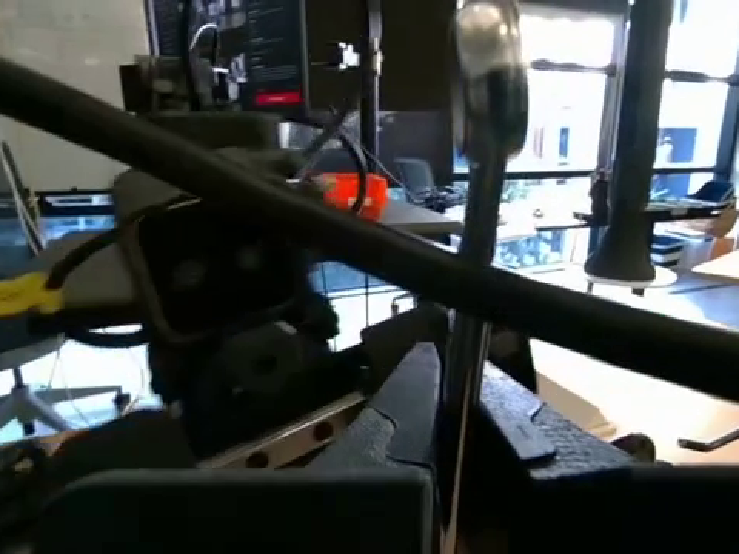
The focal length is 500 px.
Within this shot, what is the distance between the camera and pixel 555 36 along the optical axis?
11.301 ft

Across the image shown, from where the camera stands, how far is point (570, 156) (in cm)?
365.3

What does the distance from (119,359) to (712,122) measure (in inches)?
184.70

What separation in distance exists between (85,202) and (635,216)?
241.4 cm

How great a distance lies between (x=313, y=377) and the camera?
0.489 ft

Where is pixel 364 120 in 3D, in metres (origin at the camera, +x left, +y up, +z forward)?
(0.012, 0.409, 1.309)

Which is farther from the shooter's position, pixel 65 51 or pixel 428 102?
pixel 428 102

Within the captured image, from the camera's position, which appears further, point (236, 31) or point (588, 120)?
point (588, 120)

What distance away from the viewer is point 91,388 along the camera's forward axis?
2.185 metres

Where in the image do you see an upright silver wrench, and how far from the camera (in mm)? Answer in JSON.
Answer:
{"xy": [485, 171], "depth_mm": 67}

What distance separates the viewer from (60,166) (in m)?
2.366

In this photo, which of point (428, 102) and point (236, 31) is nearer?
point (236, 31)

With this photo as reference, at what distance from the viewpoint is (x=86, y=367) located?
7.516 ft

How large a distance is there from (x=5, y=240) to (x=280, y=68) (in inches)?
67.05

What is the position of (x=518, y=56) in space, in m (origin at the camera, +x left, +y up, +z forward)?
(-0.019, 0.029, 0.064)

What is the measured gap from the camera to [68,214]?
7.925 ft

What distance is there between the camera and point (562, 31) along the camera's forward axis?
11.304ft

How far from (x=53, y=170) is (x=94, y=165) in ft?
0.563
